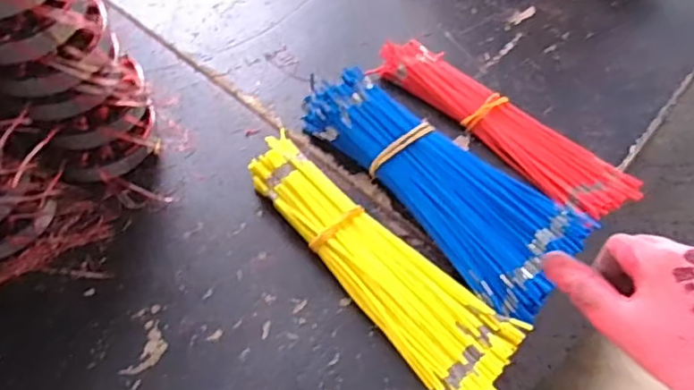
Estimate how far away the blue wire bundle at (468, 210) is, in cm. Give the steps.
Edges: (314, 88), (574, 253)
Real span ≈ 24.2 cm
Span in the image = √((574 − 314)² + (253 − 88)²) = 308 px
Focal length ≈ 620 px
Depth = focal length × real span ÷ span in the image = 620 × 24.2 ÷ 308 = 48.7 cm
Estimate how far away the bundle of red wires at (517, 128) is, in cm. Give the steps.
Edges: (380, 48), (622, 204)
Real span ≈ 24.9 cm
Span in the image = √((622 − 380)² + (204 − 48)²) = 288 px
Depth = focal length × real span ÷ span in the image = 620 × 24.9 ÷ 288 = 53.6 cm
